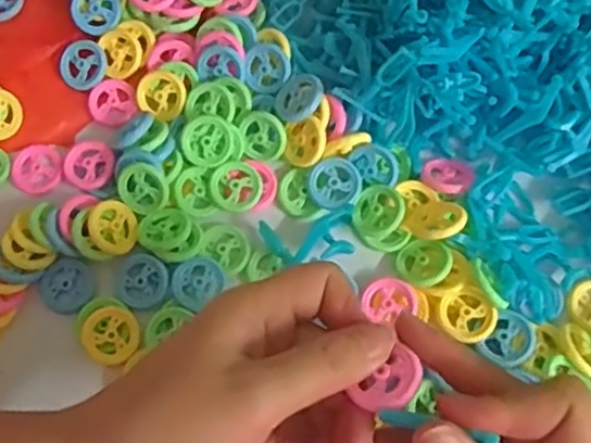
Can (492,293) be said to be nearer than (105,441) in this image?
No

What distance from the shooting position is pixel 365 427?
0.262 meters

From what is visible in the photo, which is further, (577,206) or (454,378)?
(577,206)

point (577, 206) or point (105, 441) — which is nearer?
point (105, 441)

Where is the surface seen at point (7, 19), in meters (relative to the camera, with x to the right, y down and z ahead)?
(-0.180, -0.126, 0.412)

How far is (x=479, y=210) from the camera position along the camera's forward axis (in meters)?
0.387

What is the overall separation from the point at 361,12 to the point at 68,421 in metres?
0.270

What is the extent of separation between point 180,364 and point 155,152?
6.45 inches

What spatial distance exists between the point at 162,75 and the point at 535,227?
0.227 metres

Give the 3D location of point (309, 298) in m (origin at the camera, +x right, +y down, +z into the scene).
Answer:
(0.004, 0.031, 0.285)

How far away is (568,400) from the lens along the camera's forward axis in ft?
0.814

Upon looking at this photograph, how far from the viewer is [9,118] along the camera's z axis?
393 millimetres

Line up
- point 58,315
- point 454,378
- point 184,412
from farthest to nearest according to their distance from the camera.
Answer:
point 58,315
point 454,378
point 184,412

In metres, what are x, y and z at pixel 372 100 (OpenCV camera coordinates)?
(0.041, -0.069, 0.395)

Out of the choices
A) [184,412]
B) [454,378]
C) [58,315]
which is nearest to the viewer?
[184,412]

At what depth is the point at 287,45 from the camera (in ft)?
1.311

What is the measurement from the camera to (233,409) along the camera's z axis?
24.3 centimetres

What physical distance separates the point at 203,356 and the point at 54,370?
14.9cm

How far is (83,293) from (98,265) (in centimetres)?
1.7

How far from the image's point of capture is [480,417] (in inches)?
9.95

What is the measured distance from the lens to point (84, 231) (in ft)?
1.179

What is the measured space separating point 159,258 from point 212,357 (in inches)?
5.07

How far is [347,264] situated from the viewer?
0.389m
